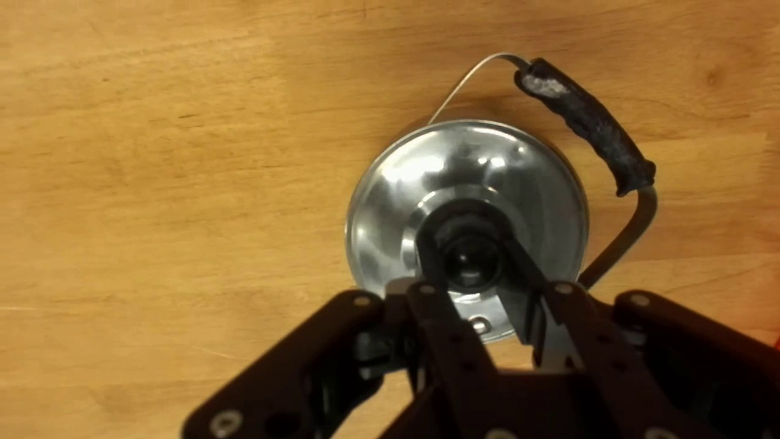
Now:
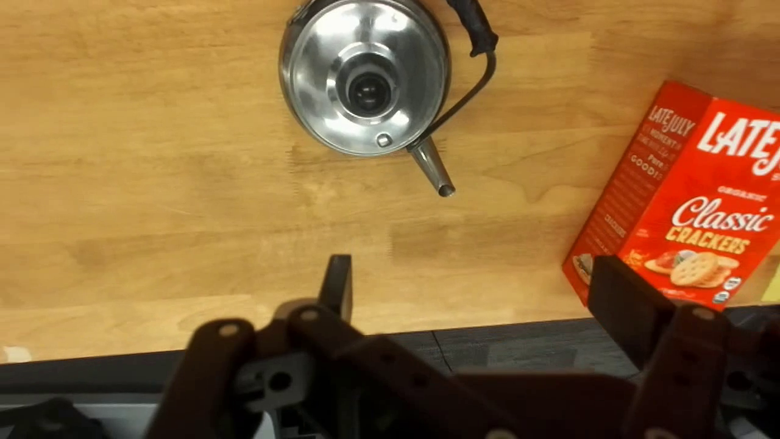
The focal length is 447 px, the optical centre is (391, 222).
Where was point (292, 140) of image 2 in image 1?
[359, 273]
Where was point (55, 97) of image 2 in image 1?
[86, 229]
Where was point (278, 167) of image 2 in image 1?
hidden
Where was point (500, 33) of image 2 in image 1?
[635, 139]
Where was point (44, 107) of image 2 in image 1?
[73, 240]
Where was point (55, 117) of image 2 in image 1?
[85, 250]
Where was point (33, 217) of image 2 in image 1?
[57, 360]
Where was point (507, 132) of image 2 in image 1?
[642, 260]
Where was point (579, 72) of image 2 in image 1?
[747, 184]
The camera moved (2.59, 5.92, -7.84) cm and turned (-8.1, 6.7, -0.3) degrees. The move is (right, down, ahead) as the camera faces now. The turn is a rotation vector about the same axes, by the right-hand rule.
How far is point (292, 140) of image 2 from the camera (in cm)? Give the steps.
Same point in image 1: (359, 273)
Lens distortion: small
With the camera's turn undone = (359, 273) rotated by (8.1, -6.7, 0.3) degrees = (306, 209)
Parallax in y = 209 − 140 = 69 px
Pixels from centre = 209 − 222 = -13 px
Depth = (focal length × move down − pixels from centre × move ahead) ÷ parallax = (447 × 5.92 − (-13) × (-7.84)) ÷ 69 = (2646.24 − 101.92) ÷ 69 = 2544.32 ÷ 69 = 36.9 cm
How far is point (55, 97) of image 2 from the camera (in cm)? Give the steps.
Same point in image 1: (86, 229)
Lens distortion: small
With the camera's turn undone = (86, 229) rotated by (8.1, -6.7, 0.3) degrees = (-1, 161)
Parallax in y = 161 − 97 = 64 px
Pixels from centre = 161 − 222 = -61 px
Depth = (focal length × move down − pixels from centre × move ahead) ÷ parallax = (447 × 5.92 − (-61) × (-7.84)) ÷ 64 = (2646.24 − 478.24) ÷ 64 = 2168 ÷ 64 = 33.9 cm
